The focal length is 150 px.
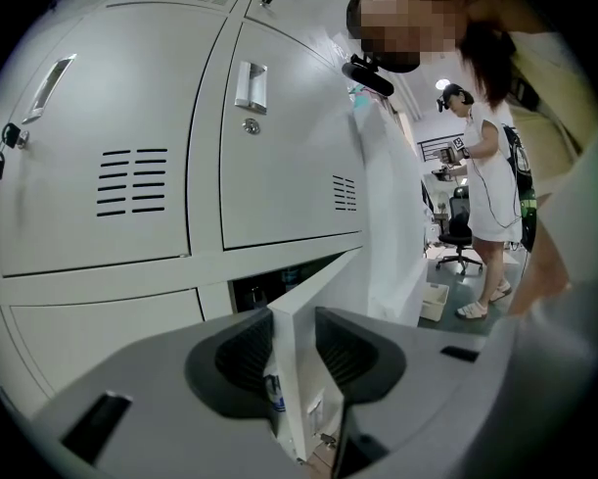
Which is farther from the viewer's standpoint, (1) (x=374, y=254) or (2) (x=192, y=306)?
(1) (x=374, y=254)

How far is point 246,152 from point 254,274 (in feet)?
0.449

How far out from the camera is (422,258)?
618 millimetres

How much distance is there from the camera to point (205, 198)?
12.2 centimetres

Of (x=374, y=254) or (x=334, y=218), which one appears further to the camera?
(x=374, y=254)

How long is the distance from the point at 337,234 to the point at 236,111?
226 mm

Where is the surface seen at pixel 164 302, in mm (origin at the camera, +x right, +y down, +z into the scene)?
(-123, 58, 100)

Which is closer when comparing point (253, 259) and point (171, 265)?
point (171, 265)

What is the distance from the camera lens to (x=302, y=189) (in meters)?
0.195

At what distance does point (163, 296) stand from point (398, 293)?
48.6cm

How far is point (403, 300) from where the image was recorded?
0.332m

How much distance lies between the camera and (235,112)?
0.128 metres

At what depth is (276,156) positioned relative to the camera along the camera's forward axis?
0.166 m

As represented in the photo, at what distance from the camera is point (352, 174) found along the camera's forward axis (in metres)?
0.273

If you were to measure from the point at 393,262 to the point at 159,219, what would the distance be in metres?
0.416

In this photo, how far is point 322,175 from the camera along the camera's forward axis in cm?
21.8

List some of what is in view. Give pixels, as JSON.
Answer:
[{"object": "open locker door", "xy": [317, 288]}]

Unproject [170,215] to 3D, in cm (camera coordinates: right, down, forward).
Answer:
(-11.2, -2.1, 10.4)
